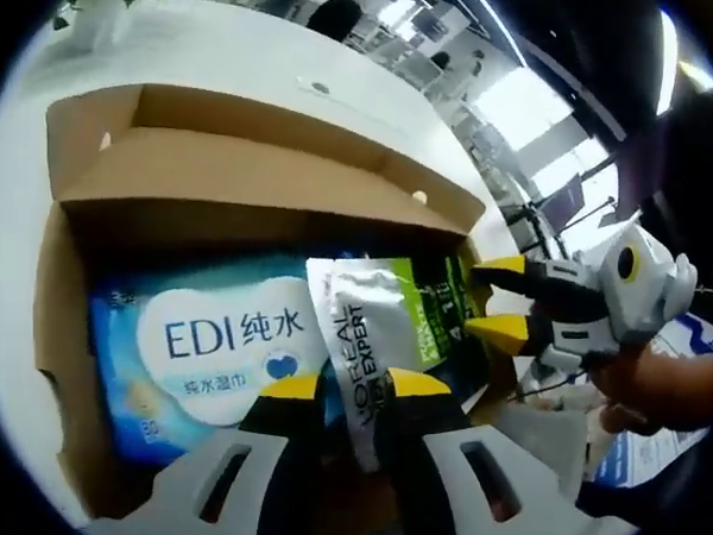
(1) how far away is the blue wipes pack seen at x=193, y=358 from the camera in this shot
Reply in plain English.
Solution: The range from the camera to the blue wipes pack seen at x=193, y=358 is 9.9 centimeters.
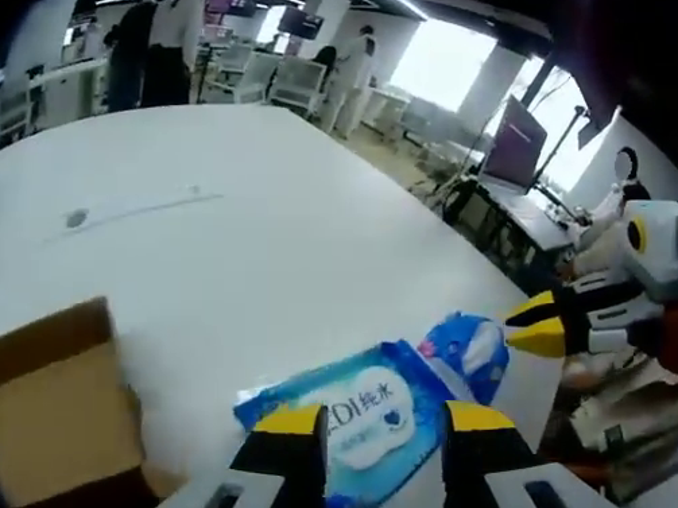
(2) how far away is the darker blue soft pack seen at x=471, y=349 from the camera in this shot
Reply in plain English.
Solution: The range from the camera to the darker blue soft pack seen at x=471, y=349 is 24.8 centimeters.
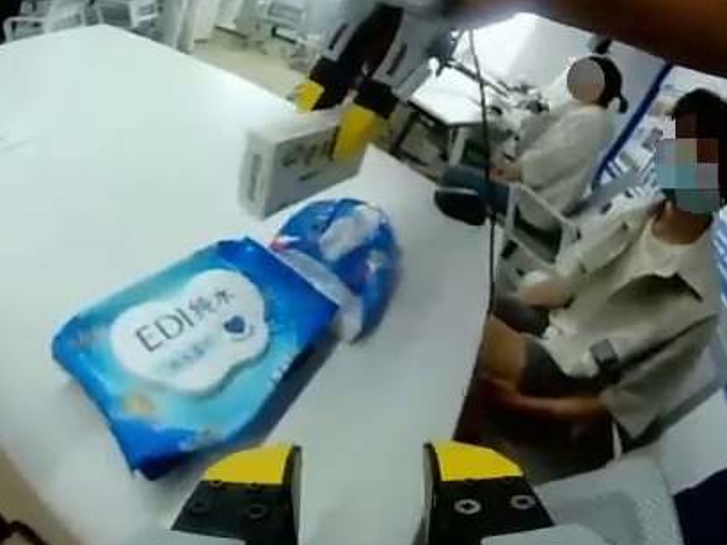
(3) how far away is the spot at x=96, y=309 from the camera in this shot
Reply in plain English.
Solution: The range from the camera to the spot at x=96, y=309 is 18.7 centimeters.
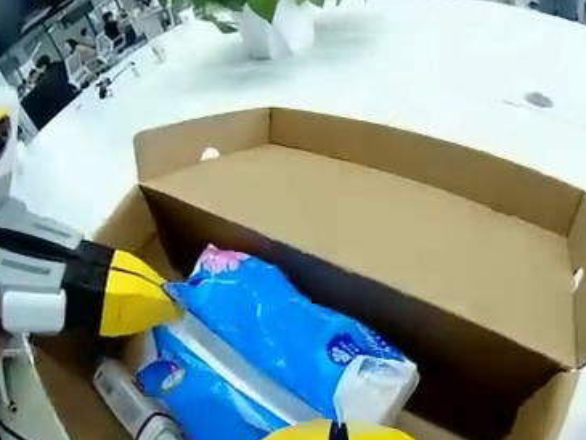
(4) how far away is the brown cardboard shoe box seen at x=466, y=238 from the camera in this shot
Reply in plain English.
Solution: The range from the camera to the brown cardboard shoe box seen at x=466, y=238 is 17.5 centimeters.
